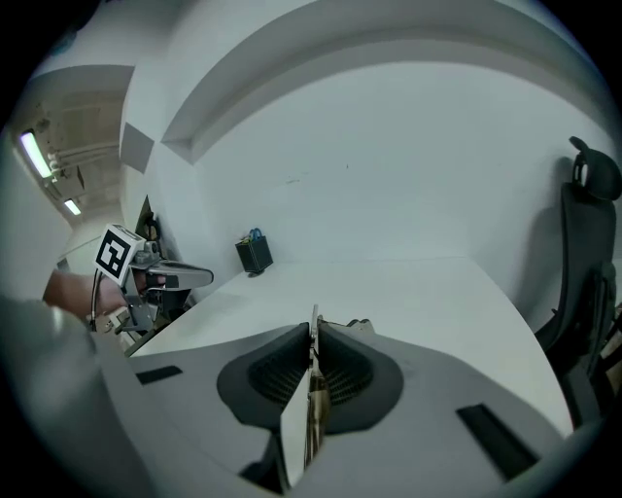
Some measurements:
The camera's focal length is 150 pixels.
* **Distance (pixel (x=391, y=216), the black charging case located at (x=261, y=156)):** Not visible
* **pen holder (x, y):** (x=255, y=254)
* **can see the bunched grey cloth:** No
